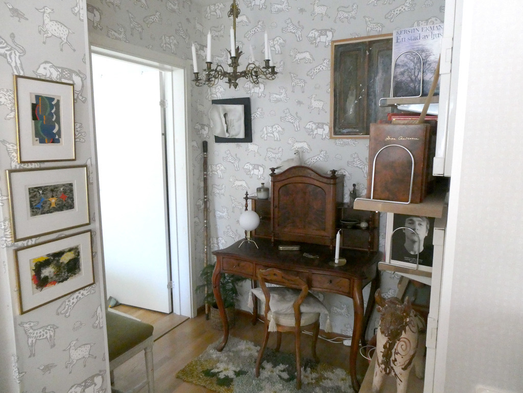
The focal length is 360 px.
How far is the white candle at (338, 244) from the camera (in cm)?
224.3
